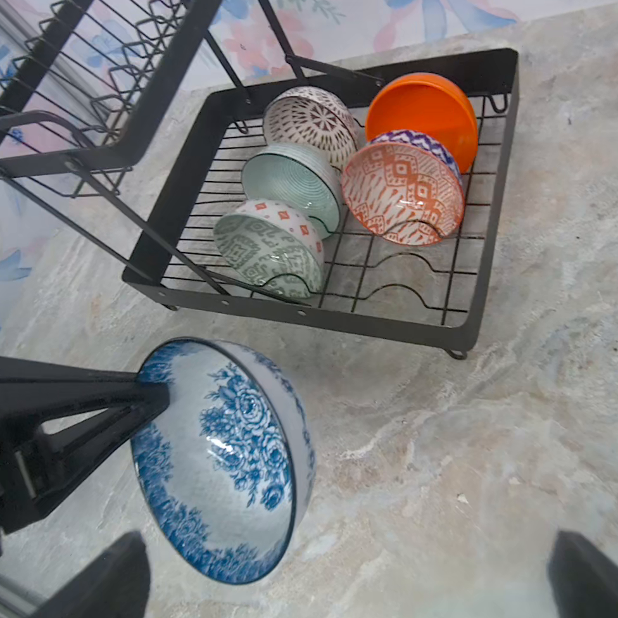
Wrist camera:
Give the along-axis distance from the fingertip plane to the grey-green patterned bowl near x=304, y=187. Reply in plain English.
Answer:
In the gripper's forward direction, the gap from the tips to the grey-green patterned bowl near x=304, y=187 measures 409 mm.
What is the lateral distance, with direction, from the gripper tips to the plain orange bowl near x=423, y=102? Reply in plain English.
Answer:
I need to move sideways to line up with the plain orange bowl near x=423, y=102, and the move is 74 mm to the right.
How far to the left or right of where the gripper is pointing is the grey-green patterned bowl near x=304, y=187? Reply in plain English.
Answer:
The lateral offset of the grey-green patterned bowl near x=304, y=187 from the gripper fingertips is 45 mm to the left.
How far forward, along the gripper's axis, is the plain orange bowl near x=423, y=102 from the tips of the jaws? Reply in plain English.
Answer:
Along the gripper's pointing direction, the plain orange bowl near x=423, y=102 lies ahead of the fingertips by 385 mm.
Along the line the hand is pointing, how far ahead of the fingertips does the blue-white floral bowl near x=225, y=456 lie? Reply in plain English.
Answer:
The forward offset of the blue-white floral bowl near x=225, y=456 from the gripper's fingertips along the approach axis is 132 mm.
